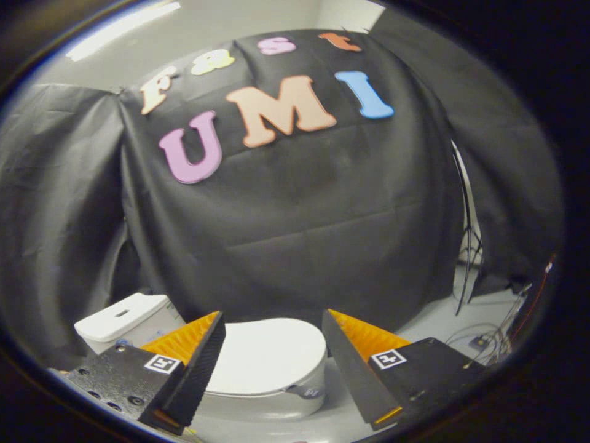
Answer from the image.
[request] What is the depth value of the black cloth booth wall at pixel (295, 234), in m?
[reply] It's 0.570 m away.
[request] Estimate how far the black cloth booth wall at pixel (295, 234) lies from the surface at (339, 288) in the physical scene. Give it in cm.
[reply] Close to 24.3 cm.
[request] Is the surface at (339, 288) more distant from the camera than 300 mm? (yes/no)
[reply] yes
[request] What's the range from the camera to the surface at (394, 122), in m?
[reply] Roughly 0.531 m from the viewpoint.
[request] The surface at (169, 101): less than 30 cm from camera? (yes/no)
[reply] no
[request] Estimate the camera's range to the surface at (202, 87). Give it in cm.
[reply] Somewhere near 51.8 cm.
